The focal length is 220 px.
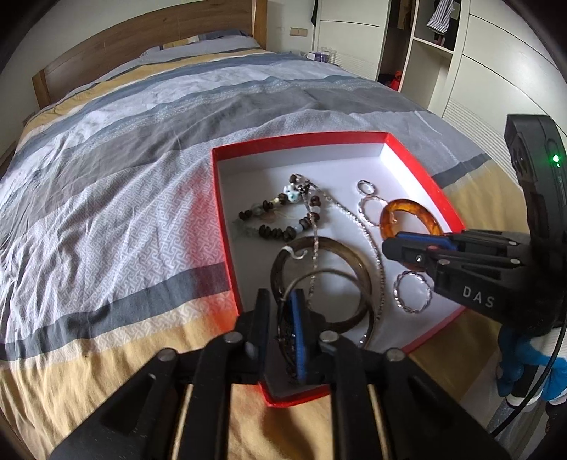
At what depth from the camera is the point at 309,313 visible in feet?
0.317

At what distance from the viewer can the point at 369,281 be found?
6.14 inches

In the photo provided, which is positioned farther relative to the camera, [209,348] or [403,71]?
[403,71]

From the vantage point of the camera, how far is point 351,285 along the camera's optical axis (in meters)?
0.155

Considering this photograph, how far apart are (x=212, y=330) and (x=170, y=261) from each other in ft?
0.212

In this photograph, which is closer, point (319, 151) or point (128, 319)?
point (128, 319)

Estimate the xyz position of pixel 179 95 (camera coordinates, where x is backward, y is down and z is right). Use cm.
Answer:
(-39.9, -34.5, -24.2)

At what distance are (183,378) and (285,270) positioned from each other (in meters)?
0.107

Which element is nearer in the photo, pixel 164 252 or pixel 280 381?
pixel 280 381

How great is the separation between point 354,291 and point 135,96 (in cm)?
78.4

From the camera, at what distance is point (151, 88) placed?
0.497 m

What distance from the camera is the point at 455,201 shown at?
0.701 ft

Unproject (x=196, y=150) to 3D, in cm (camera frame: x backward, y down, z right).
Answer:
(-24.0, -10.9, -10.5)

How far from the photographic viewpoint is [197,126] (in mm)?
274

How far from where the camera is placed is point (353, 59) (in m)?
1.140

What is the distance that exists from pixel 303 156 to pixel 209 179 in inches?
3.92

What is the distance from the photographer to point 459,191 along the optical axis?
0.737ft

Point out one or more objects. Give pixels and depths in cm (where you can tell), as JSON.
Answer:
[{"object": "thin silver bangle", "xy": [358, 283]}, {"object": "rumpled cover", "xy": [124, 177], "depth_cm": 21.2}, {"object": "twisted silver hoop", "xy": [413, 292]}, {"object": "wooden headboard", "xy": [142, 42]}]
